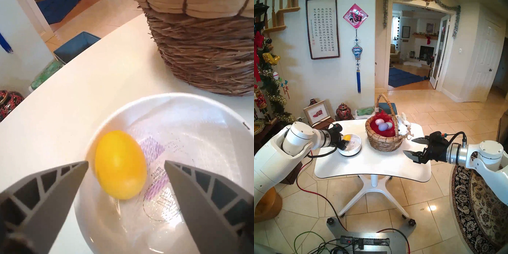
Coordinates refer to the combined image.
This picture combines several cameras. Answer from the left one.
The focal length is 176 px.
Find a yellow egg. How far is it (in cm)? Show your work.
Position in the image: (120, 165)
Opposite edges: (101, 136), (138, 194)
Span in the image = √((138 − 101)² + (194 − 136)²) = 69 px
Real span ≈ 5.4 cm
Depth = focal length × real span ÷ span in the image = 176 × 5.4 ÷ 69 = 13.8 cm
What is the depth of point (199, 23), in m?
0.132
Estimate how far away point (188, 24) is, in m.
0.139
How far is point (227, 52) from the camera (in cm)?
14.3
